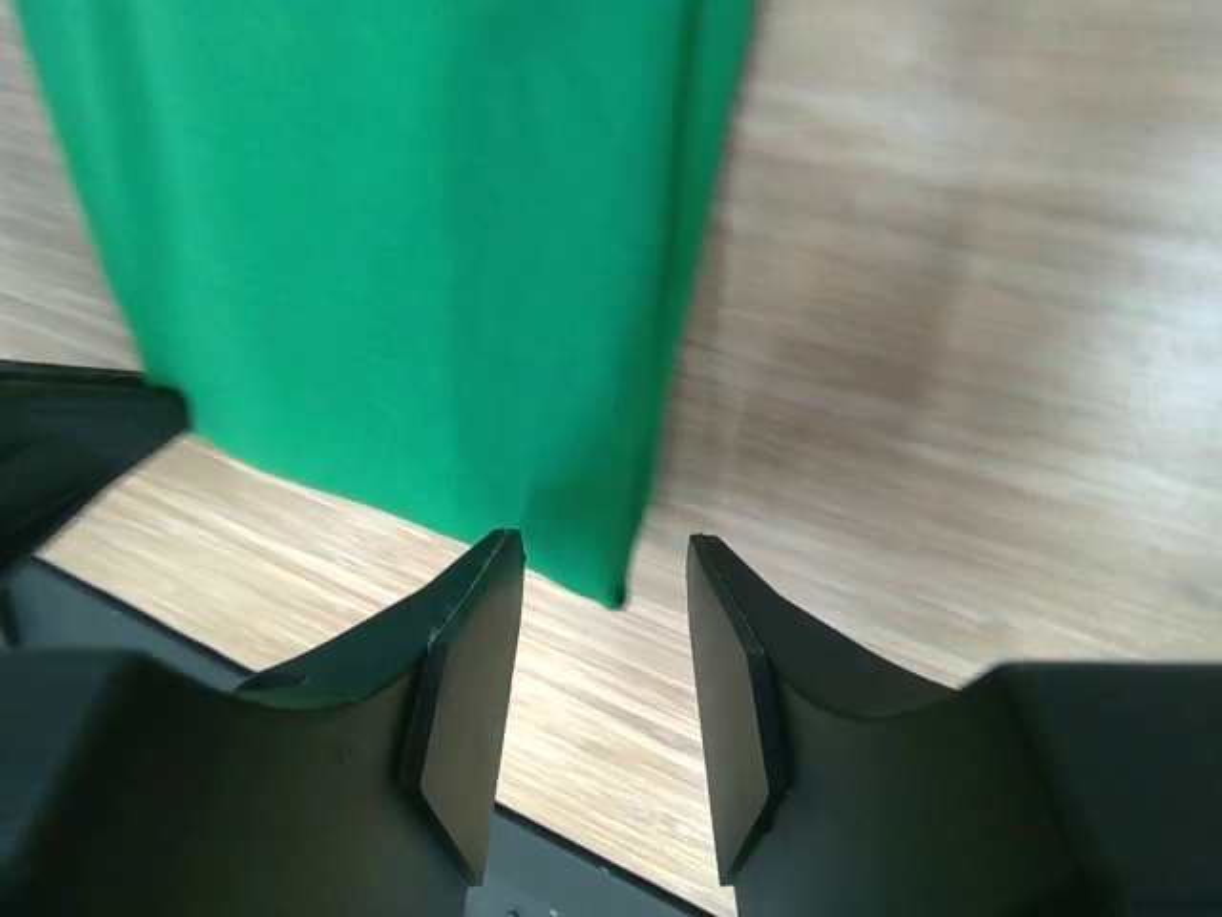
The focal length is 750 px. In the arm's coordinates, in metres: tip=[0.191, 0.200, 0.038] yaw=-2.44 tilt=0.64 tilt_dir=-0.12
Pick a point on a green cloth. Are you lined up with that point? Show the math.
Green cloth: at (396, 230)
Going straight down, the gripper lands at: (650, 498)
Gap right in the image ≈ -0.060 m
Gap up in the image ≈ 0.056 m
Image right, in the arm's axes = (cos(yaw), sin(yaw)) = (cos(-2.44), sin(-2.44)) = (-0.764, -0.645)
Image up, in the arm's axes = (-sin(yaw), cos(yaw)) = (0.645, -0.764)
Move = gap right × image right + gap up × image up = -0.060 × (-0.764, -0.645) + 0.056 × (0.645, -0.764) = (0.082, -0.004) m
New position = tip + move = (0.191, 0.200) + (0.082, -0.004) = (0.273, 0.196) m
Distance to move = √(0.082² + (-0.004)²) = 0.082 m
Lined up (within 0.02 m)? 0.082 ≥ 0.02, so no
